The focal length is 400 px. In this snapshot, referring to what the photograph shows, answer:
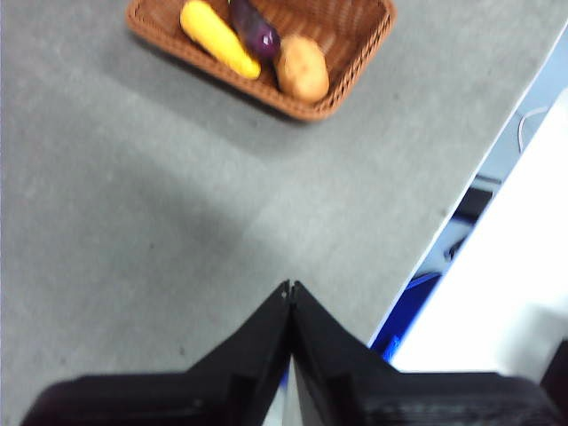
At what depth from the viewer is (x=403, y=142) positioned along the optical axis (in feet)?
1.598

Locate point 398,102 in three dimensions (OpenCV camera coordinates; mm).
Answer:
(135, -139, 506)

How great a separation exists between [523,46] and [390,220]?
30.3 centimetres

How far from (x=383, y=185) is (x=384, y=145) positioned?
0.052 m

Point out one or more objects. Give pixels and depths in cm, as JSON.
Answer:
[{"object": "yellow corn cob", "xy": [219, 40], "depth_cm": 48.4}, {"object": "purple eggplant", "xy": [256, 33], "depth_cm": 46.6}, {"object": "basket", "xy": [346, 53], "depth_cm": 53.2}, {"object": "brown potato", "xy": [302, 67], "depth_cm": 45.9}]

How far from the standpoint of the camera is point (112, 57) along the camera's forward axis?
550 millimetres

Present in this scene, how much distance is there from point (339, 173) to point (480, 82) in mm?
219

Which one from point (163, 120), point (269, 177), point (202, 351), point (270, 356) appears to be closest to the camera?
point (270, 356)

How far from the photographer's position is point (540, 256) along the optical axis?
43.3 cm

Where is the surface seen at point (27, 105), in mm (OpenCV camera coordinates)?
(-344, -142, 530)

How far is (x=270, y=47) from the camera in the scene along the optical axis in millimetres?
469

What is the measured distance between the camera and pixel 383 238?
1.469 feet

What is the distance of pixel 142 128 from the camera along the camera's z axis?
0.510 meters

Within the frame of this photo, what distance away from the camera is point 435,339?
409mm

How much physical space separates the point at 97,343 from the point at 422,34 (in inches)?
21.48

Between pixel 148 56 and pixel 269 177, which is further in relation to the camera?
pixel 148 56

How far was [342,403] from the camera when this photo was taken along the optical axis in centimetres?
6.4

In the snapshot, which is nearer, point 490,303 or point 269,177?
point 490,303
